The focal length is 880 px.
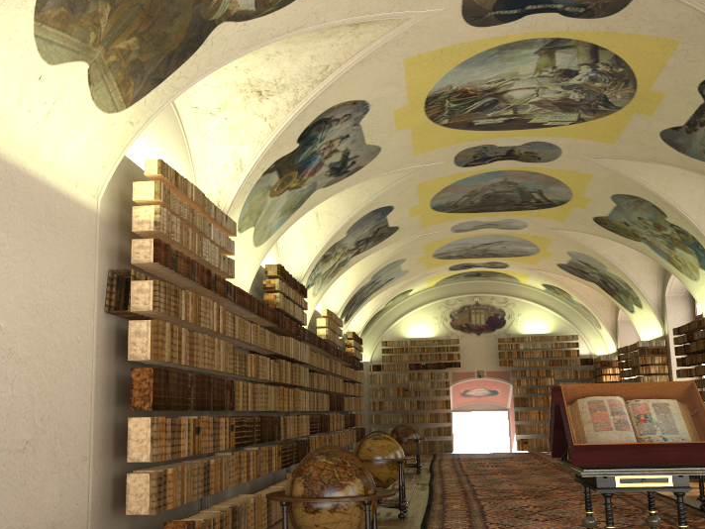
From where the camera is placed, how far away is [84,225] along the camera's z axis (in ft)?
31.1

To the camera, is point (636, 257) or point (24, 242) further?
point (636, 257)

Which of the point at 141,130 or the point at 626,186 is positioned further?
the point at 626,186

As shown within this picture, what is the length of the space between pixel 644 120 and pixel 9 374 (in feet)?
43.0

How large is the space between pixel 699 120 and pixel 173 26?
1052 cm

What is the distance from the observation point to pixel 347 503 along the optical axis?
327 inches

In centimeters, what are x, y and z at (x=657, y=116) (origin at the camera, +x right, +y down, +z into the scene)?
(572, -277, 1646)

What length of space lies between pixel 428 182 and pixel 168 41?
12.7 m

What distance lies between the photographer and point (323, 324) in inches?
1016

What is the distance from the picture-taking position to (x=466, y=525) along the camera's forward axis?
1353 centimetres

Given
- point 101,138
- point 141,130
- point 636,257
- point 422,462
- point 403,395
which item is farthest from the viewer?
point 403,395

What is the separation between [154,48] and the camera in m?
9.40

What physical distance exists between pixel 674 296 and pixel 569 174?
9.48 metres

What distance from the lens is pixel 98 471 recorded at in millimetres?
9841

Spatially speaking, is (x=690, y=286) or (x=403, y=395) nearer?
(x=690, y=286)

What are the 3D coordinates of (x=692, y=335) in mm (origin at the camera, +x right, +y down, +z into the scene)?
(8739, 1814, 22750)

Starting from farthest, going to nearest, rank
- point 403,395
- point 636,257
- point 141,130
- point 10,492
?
point 403,395
point 636,257
point 141,130
point 10,492

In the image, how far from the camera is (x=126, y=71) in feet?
30.3

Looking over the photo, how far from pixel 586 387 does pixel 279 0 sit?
5.68 metres

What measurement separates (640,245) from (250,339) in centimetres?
1424

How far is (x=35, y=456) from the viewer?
813 centimetres

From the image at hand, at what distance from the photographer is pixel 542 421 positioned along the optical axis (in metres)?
38.1

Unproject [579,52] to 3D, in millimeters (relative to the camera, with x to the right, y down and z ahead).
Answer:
(3717, -3476, 14334)
